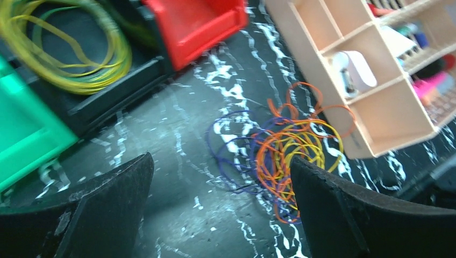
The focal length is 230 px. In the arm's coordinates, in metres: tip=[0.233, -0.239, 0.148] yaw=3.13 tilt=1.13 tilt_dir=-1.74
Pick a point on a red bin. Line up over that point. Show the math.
Red bin: pixel (187, 15)
Where the gripper would land: (184, 169)
Gap right in the image ≈ -0.005 m
Gap up in the image ≈ 0.203 m
Image right, in the arm's axes = (cos(yaw), sin(yaw)) = (cos(3.13), sin(3.13)) = (-1.000, 0.012)
Image up, in the arm's axes = (-sin(yaw), cos(yaw)) = (-0.012, -1.000)
Move = gap right · image right + gap up · image up = -0.005 · (-1.000, 0.012) + 0.203 · (-0.012, -1.000) = (0.003, -0.203) m
New position = tip + move = (0.233, -0.239) + (0.003, -0.203) = (0.236, -0.442) m
Length of the move = √(0.003² + (-0.203)²) = 0.203 m
Lined up before moving (within 0.02 m)? 0.203 ≥ 0.02, so no
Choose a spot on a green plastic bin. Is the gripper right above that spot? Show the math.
Green plastic bin: pixel (35, 136)
Where the gripper would land: (184, 169)
Gap right in the image ≈ -0.134 m
Gap up in the image ≈ 0.021 m
Image right, in the arm's axes = (cos(yaw), sin(yaw)) = (cos(3.13), sin(3.13)) = (-1.000, 0.012)
Image up, in the arm's axes = (-sin(yaw), cos(yaw)) = (-0.012, -1.000)
Move = gap right · image right + gap up · image up = -0.134 · (-1.000, 0.012) + 0.021 · (-0.012, -1.000) = (0.134, -0.023) m
New position = tip + move = (0.233, -0.239) + (0.134, -0.023) = (0.367, -0.262) m
Length of the move = √(0.134² + (-0.023)²) = 0.136 m
Lined up (within 0.02 m)? 0.136 ≥ 0.02, so no
